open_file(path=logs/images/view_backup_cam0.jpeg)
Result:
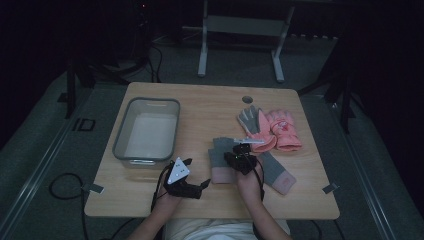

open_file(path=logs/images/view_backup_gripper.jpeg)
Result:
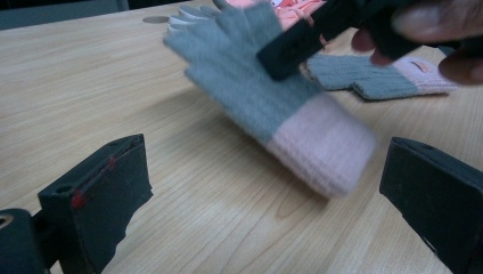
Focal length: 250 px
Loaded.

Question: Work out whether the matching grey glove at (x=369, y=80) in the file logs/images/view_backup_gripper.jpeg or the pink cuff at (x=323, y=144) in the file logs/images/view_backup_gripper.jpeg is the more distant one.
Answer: The matching grey glove

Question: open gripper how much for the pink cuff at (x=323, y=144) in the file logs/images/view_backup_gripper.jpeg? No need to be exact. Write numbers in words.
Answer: Five centimetres

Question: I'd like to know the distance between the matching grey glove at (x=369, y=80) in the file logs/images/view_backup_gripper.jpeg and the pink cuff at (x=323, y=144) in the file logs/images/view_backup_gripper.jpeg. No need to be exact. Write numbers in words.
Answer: Sixteen centimetres

